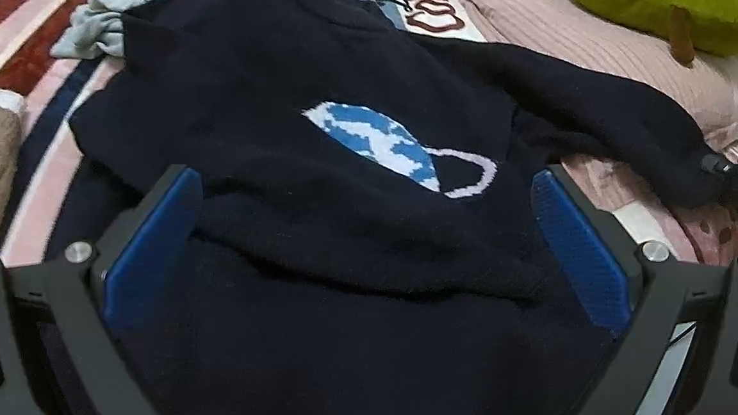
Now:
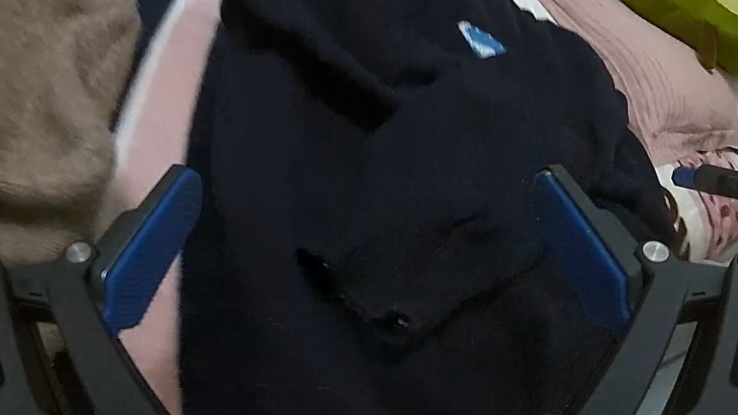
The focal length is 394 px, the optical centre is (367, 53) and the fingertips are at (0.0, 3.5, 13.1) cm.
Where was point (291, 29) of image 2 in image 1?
[107, 161]
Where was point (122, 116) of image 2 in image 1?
[6, 239]
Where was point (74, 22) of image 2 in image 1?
out of view
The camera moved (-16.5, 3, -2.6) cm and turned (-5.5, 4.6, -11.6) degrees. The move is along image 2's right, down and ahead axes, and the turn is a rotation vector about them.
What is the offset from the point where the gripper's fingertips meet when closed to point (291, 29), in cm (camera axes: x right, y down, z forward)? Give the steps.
Same point in image 1: (107, 161)
Lens distortion: too large to triangulate
Depth by eye ≈ 24.0 cm
Right of the camera = (x - centre x) · depth / focal length = (291 - 367) · 24.0 / 394 = -4.6 cm
Down from the camera = (y - centre y) · depth / focal length = (29 - 53) · 24.0 / 394 = -1.5 cm
From the fingertips = (right, down, depth) - fingertips = (-4.6, -1.5, 24.0) - (0.0, 3.5, 13.1) = (-4.6, -5.0, 10.9) cm
Would the fingertips close on that exact spot? no
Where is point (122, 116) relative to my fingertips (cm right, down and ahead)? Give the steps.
Same point in image 1: (6, 239)
Lens distortion: too large to triangulate
Depth by eye ≈ 18.0 cm
Right of the camera ≈ -13.2 cm
Down from the camera ≈ 3.4 cm
From the fingertips = (right, down, depth) - fingertips = (-13.2, 3.4, 18.0) - (0.0, 3.5, 13.1) = (-13.2, -0.1, 4.9) cm
Would the fingertips close on that exact spot? no
